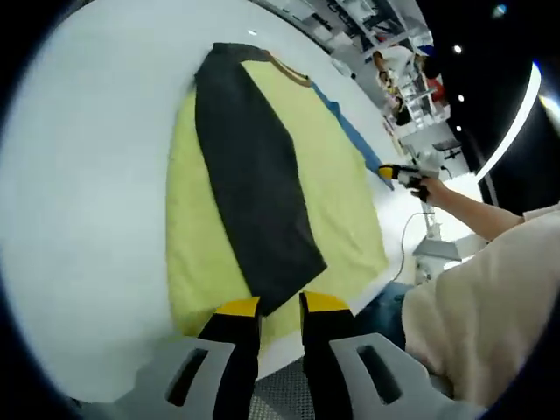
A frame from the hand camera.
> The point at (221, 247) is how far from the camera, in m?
It's 0.127 m away.
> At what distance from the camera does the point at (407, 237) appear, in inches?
About 22.0 in from the camera.
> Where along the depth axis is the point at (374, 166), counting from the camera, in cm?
The depth is 47.0 cm.
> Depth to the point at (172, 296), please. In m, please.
Somewhere near 0.092 m.
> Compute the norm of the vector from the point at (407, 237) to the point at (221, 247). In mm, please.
I'd say 658 mm.
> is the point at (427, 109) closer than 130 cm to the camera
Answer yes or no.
no
